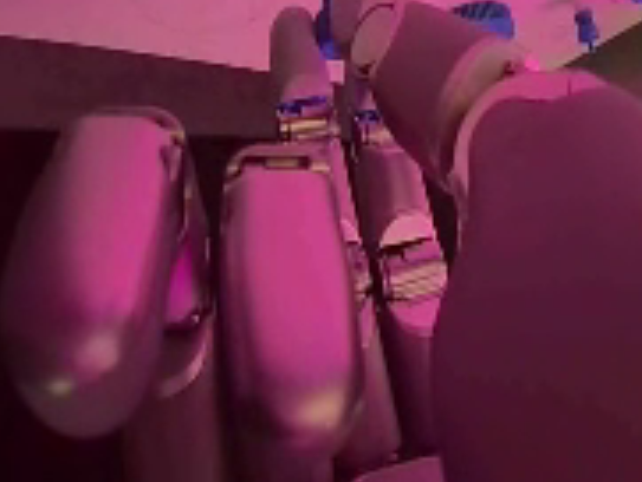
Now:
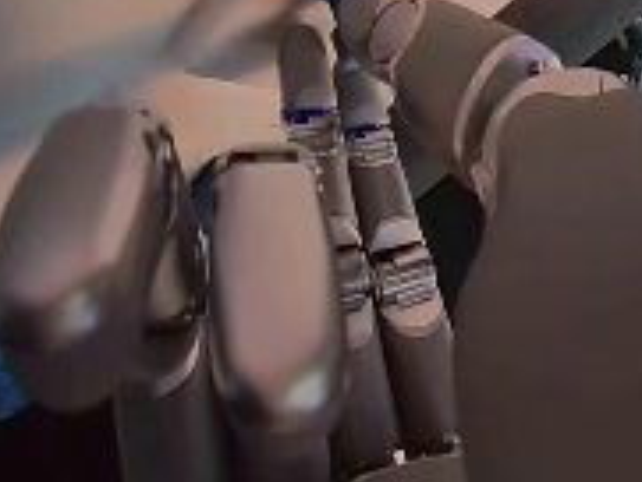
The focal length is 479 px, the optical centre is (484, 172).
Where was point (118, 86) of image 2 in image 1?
out of view
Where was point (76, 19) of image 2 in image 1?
out of view
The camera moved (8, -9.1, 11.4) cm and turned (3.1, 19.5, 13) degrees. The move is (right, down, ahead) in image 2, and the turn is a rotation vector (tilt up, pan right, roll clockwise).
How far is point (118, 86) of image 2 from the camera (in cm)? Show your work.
Same point in image 1: out of view, so can't triangulate
Depth ≈ 10.5 cm
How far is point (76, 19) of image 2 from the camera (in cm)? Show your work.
Same point in image 1: out of view, so can't triangulate
Depth ≈ 7.9 cm
